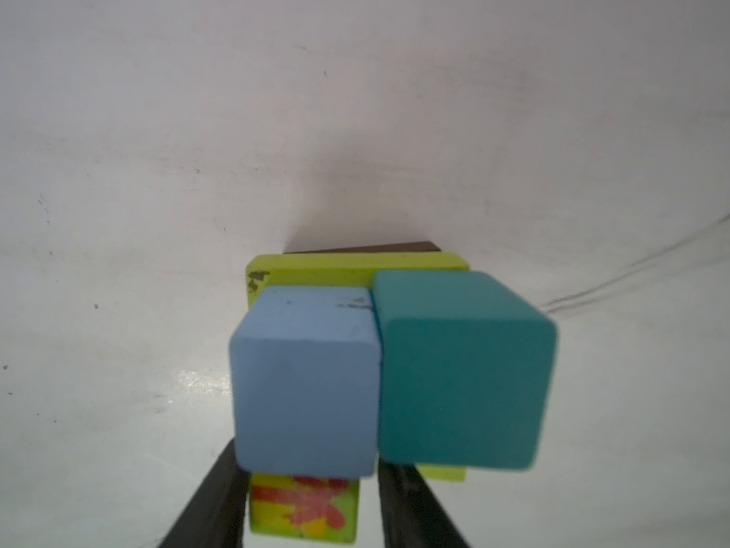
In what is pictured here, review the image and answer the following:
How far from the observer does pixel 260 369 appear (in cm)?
6.3

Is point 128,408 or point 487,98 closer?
point 487,98

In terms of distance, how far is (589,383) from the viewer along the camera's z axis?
0.156m

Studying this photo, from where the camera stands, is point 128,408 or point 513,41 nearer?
point 513,41

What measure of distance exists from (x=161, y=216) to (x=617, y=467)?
0.723ft

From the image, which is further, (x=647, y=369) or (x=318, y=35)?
(x=647, y=369)

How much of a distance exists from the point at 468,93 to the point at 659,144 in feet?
0.219

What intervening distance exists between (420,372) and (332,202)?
80 mm

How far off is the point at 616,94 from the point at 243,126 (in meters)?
0.129

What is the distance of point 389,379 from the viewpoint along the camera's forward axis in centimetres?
6.5

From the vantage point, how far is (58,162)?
4.58 inches

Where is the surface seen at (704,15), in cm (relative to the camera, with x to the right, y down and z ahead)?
(10.4, -7.6, 12.2)

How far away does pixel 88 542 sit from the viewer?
0.170 m

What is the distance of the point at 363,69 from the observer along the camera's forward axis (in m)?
0.117

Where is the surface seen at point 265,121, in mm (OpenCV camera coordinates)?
(-38, -53, 119)

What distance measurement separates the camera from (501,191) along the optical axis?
13.2 centimetres

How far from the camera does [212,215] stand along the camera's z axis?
127 mm

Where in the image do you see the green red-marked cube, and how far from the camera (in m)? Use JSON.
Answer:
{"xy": [304, 510], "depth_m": 0.086}
